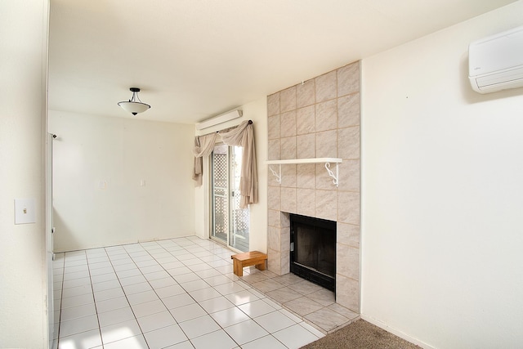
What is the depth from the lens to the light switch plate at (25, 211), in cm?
135.6
